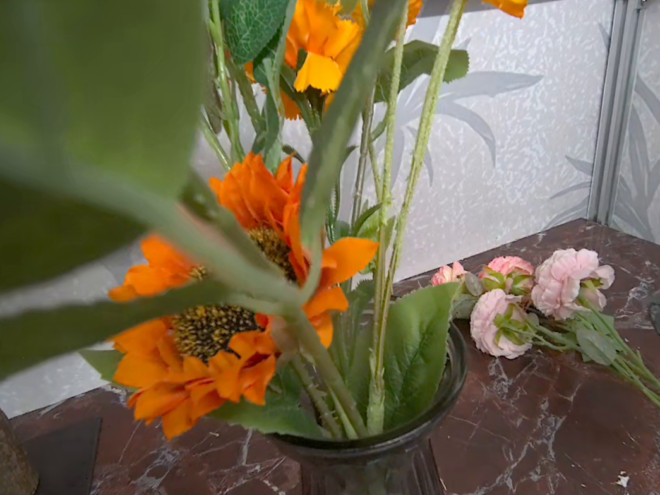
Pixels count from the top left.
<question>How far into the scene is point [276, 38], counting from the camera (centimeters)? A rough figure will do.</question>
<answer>18</answer>
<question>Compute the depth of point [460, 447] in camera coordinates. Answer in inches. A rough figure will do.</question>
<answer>15</answer>
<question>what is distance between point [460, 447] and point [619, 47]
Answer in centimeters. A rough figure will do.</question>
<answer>69</answer>
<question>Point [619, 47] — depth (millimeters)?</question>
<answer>696</answer>
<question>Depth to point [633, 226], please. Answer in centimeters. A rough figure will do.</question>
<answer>76</answer>
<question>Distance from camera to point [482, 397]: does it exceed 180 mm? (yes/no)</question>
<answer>Yes.</answer>
